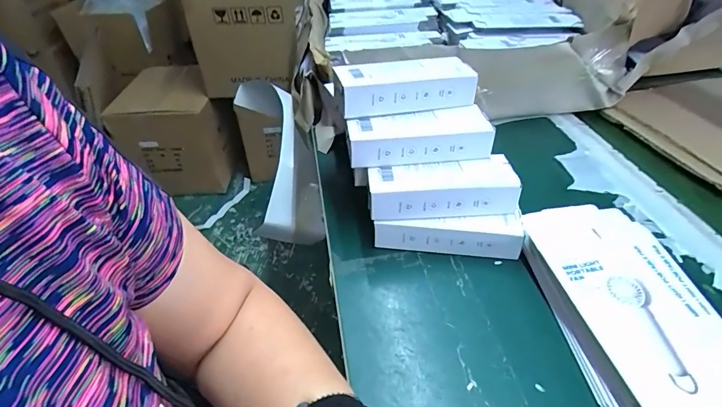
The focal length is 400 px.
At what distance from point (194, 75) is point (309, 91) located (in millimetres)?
1233

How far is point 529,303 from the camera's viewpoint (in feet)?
1.29

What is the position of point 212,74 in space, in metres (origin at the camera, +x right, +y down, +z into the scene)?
(-0.571, -0.496, 1.532)

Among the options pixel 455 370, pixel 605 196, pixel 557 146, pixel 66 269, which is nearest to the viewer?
pixel 66 269

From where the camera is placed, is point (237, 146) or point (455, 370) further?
point (237, 146)

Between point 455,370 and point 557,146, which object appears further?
point 557,146

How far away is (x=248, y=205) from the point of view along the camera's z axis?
1.79m

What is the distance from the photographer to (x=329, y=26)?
2.989ft

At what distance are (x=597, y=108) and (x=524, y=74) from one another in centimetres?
17.4

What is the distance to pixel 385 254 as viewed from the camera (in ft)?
1.50

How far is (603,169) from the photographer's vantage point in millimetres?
576

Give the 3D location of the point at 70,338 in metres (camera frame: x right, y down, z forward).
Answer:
(-0.115, 0.053, 0.157)

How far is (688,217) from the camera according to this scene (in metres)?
0.49

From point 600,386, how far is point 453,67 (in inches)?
14.32

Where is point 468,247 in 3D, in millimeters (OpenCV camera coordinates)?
(120, 49, 442)

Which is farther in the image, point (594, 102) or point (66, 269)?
point (594, 102)

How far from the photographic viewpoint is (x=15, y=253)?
5.87 inches

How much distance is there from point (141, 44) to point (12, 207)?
2235mm

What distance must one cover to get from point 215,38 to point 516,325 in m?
1.46

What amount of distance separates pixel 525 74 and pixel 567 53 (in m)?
0.07

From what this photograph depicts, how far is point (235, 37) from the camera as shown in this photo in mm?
1435

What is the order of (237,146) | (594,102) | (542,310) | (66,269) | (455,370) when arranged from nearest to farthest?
1. (66,269)
2. (455,370)
3. (542,310)
4. (594,102)
5. (237,146)

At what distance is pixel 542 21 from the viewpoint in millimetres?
763
